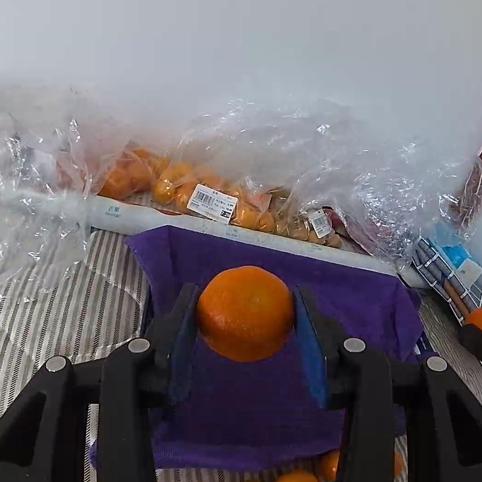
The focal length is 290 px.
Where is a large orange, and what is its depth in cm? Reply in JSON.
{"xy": [246, 307], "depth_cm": 10.2}
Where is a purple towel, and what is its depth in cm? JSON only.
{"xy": [246, 416], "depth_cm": 18.4}
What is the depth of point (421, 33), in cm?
34.7
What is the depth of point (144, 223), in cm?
28.1
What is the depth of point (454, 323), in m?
0.392
